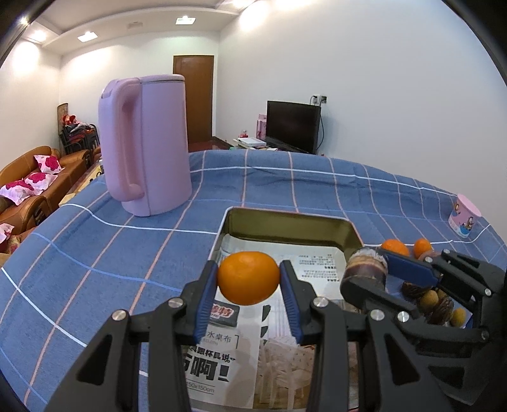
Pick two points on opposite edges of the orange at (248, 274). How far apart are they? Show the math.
Physical size ~ 3.2 cm
Endpoints: (248, 251), (248, 305)
Apparent size = 305 - 251 = 54 px
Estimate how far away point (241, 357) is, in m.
0.120
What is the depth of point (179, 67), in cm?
291.2
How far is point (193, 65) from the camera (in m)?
3.022
